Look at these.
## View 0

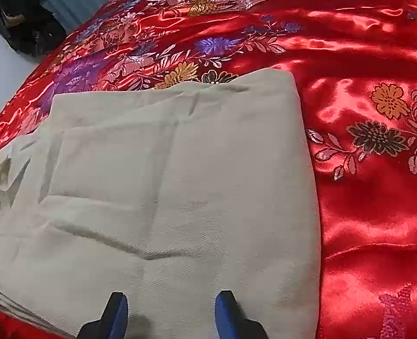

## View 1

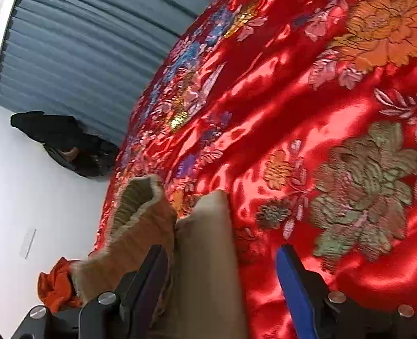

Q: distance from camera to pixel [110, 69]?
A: About 234.4 centimeters.
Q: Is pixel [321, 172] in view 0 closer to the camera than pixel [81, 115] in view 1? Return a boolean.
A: True
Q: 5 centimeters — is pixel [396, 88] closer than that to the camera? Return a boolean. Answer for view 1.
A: False
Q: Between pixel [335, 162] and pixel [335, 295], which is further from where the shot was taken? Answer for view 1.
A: Pixel [335, 162].
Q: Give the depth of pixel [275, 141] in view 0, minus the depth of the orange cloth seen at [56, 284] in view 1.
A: -137.6 centimeters.
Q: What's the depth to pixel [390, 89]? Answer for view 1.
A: About 13.3 centimeters.
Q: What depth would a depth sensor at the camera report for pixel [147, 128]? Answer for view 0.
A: About 21.4 centimeters.
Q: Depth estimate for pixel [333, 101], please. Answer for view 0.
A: About 18.3 centimeters.
